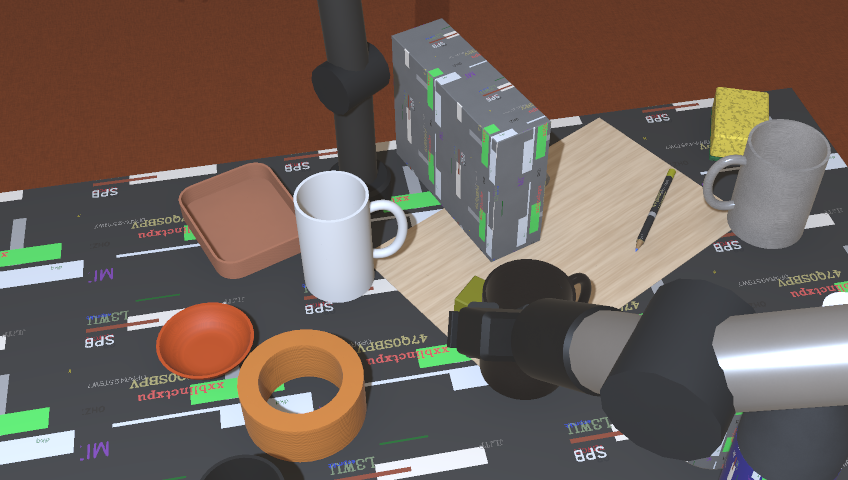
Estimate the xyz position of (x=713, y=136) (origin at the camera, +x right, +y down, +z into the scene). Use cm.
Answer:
(32.9, -11.8, 118.7)

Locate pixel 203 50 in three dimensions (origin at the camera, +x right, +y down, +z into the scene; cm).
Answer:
(-50.4, -43.3, 238.4)

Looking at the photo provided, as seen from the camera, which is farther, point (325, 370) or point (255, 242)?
point (255, 242)

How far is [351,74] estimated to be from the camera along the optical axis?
40.04 inches

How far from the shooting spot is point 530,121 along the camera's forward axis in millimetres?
996

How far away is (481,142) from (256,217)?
0.934ft

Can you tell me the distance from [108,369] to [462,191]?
1.297 feet

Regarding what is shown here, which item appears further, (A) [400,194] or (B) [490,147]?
(A) [400,194]

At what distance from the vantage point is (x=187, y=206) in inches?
45.52

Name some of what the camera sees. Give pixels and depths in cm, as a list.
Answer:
- box [470,138]: 102.3 cm

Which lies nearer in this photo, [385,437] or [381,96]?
[385,437]

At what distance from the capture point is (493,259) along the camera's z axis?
1.09 metres

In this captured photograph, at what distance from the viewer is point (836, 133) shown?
2152 millimetres

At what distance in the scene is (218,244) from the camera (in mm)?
1115

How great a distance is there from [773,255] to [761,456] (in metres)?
0.41

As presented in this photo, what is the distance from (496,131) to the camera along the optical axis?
3.237 ft

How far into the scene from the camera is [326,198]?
3.436 ft

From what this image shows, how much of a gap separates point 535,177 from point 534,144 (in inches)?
1.79
